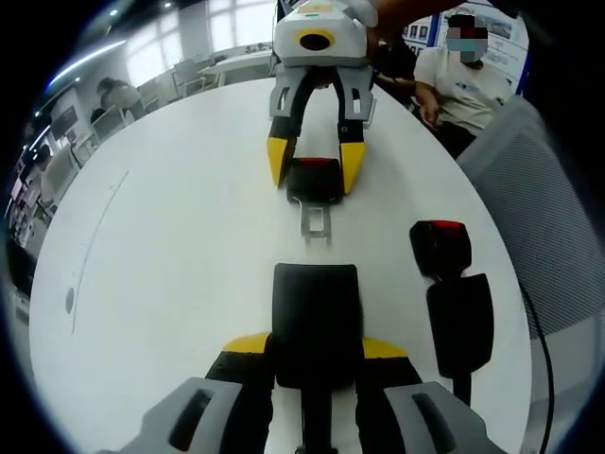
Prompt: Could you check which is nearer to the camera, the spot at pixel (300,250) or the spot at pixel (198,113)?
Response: the spot at pixel (300,250)

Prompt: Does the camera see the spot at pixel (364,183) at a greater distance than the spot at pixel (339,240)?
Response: yes

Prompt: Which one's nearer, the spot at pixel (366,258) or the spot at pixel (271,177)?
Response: the spot at pixel (366,258)

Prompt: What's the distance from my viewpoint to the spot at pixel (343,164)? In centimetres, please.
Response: ~16.9 cm

